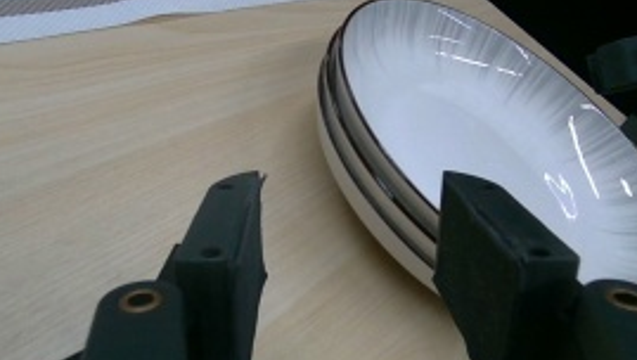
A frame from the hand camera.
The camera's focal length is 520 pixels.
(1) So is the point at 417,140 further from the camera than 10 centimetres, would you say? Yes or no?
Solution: yes
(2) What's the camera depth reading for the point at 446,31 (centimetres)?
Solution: Roughly 28.4 centimetres.
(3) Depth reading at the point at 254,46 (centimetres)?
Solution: Somewhere near 26.6 centimetres.
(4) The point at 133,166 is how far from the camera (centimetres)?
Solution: Close to 18.7 centimetres.
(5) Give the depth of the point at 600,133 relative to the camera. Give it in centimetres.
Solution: 28.0 centimetres or so.
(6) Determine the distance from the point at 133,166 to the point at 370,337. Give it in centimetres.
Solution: Straight line: 10.6 centimetres.
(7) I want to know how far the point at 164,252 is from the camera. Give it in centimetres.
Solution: The depth is 17.1 centimetres.
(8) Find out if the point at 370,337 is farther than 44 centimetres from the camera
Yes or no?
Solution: no
